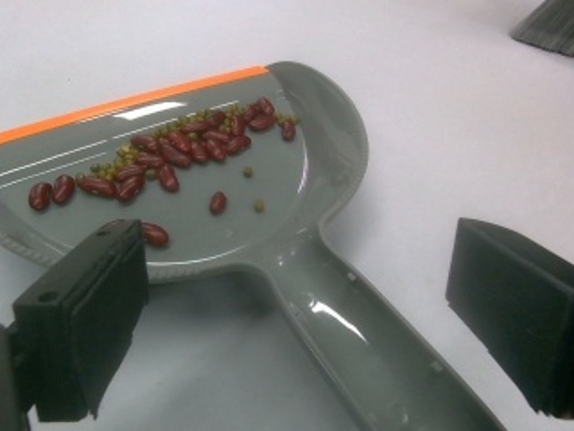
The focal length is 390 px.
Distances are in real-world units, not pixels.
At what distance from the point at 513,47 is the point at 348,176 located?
23.7 centimetres

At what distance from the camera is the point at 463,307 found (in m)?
0.093

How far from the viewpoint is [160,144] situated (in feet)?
0.629

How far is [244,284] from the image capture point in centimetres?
15.6

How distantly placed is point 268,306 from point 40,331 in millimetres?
101

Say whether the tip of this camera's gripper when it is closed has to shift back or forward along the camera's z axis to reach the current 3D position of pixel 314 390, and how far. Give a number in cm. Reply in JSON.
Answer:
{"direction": "forward", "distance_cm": 2.3}

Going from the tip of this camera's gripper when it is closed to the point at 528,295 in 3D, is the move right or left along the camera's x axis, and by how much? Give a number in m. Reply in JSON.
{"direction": "right", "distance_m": 0.042}

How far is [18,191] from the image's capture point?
0.550 feet

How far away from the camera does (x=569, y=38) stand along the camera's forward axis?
1.078 feet

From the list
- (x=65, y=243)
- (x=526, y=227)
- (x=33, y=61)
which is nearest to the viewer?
(x=65, y=243)

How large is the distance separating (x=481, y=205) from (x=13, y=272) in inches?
8.53

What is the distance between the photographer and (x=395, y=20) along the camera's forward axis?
33.6cm

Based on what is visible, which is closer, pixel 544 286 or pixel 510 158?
pixel 544 286

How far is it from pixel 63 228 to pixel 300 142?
0.404ft

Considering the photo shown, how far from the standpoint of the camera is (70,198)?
0.171m

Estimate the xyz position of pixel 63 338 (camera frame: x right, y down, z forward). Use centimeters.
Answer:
(-3.6, 2.0, 5.9)

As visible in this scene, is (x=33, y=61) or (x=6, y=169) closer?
(x=6, y=169)

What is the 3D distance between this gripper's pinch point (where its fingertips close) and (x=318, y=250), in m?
0.039

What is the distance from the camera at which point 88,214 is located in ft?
0.551

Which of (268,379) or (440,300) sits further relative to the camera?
(440,300)

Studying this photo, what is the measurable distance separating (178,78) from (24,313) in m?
0.219

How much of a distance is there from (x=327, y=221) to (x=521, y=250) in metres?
0.097

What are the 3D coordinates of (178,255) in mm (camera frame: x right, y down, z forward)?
(-46, 17, 161)

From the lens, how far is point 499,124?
0.827 feet

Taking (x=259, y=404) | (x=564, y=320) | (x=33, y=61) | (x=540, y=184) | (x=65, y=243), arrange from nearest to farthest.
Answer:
(x=564, y=320) < (x=259, y=404) < (x=65, y=243) < (x=540, y=184) < (x=33, y=61)

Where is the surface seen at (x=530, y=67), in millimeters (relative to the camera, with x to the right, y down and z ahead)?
(183, -112, 305)

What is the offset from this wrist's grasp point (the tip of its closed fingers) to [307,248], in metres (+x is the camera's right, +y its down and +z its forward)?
(0.005, 0.006, 0.038)
